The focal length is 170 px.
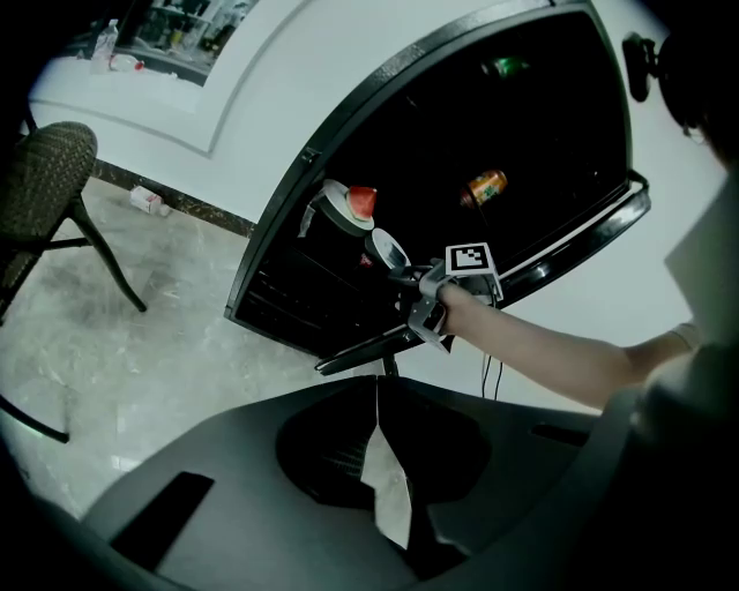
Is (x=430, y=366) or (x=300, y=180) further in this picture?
(x=430, y=366)

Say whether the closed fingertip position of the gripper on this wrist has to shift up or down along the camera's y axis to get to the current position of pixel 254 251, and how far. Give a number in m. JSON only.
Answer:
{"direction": "up", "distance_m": 0.127}

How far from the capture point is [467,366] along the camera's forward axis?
0.642 m

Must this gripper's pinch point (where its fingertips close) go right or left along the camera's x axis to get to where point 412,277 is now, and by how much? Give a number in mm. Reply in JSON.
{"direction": "right", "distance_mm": 58}

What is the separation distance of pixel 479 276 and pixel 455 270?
35 mm

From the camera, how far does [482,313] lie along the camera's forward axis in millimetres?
205

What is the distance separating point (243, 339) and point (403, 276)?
0.525 metres

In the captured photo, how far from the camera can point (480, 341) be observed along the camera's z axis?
0.204 metres

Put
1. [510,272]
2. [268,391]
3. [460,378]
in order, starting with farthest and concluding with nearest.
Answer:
[460,378], [268,391], [510,272]

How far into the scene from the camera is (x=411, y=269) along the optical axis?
0.289 meters

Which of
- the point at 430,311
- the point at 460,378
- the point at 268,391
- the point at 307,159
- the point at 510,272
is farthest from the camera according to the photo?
the point at 460,378

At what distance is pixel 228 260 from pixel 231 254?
0.101ft

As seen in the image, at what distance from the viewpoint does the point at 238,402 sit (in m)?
0.372

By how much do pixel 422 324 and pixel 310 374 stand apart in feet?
1.727

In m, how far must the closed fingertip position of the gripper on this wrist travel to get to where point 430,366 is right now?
0.737

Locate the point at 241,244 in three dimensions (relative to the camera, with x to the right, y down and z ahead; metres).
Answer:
(-0.526, -0.200, 0.589)

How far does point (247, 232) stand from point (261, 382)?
0.564 meters

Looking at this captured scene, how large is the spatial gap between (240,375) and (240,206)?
0.568 m

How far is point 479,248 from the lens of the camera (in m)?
0.228

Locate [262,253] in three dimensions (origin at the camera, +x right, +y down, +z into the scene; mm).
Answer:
(-190, -70, 267)

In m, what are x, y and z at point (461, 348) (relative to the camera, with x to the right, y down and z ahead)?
(0.374, 0.231, 0.674)

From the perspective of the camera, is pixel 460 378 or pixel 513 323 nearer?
pixel 513 323

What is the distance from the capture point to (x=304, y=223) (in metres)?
0.287

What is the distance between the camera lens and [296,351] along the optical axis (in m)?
0.585

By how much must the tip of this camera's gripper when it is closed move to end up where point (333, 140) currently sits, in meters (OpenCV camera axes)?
(-0.052, -0.223, 0.043)

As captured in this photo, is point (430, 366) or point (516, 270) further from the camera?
point (430, 366)

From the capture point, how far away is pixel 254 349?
1.584 ft
